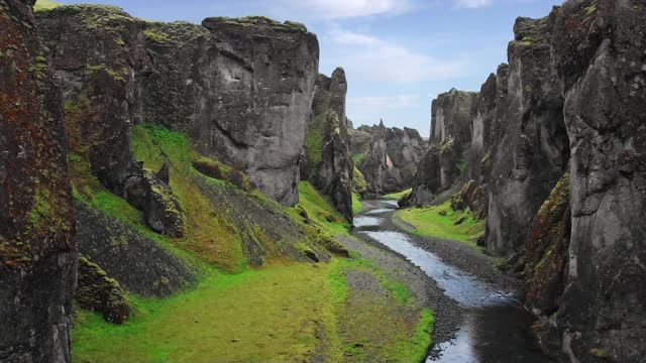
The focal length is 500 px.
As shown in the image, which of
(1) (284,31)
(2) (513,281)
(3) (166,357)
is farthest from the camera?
(1) (284,31)

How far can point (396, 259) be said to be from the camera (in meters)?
60.2

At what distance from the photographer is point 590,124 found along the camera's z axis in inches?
1165

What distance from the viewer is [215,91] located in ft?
215

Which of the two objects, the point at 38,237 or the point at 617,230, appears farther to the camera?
the point at 617,230

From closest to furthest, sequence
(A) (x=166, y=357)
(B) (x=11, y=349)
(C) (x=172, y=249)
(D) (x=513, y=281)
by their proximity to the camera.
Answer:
(B) (x=11, y=349) → (A) (x=166, y=357) → (C) (x=172, y=249) → (D) (x=513, y=281)

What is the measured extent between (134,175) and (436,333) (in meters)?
28.3

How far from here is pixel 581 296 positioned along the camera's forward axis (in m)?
29.2

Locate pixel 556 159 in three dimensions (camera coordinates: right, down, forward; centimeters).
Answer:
(2695, -250, 5809)

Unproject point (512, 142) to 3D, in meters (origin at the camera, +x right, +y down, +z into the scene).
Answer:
(23.77, -4.88, 63.28)

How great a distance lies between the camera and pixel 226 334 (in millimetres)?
30219

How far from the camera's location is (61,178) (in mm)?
22219

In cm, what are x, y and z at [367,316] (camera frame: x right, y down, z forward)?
(327, 980, 3666)

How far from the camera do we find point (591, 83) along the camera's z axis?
97.2ft

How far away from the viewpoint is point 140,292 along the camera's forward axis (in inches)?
1315

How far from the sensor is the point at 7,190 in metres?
19.1

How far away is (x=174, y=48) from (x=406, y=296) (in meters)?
40.1

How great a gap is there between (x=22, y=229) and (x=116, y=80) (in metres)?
29.1

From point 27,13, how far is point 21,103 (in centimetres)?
431

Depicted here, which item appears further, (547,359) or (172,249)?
(172,249)

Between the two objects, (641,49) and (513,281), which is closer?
(641,49)

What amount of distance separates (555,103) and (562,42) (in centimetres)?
2593

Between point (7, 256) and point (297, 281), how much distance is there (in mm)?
27378
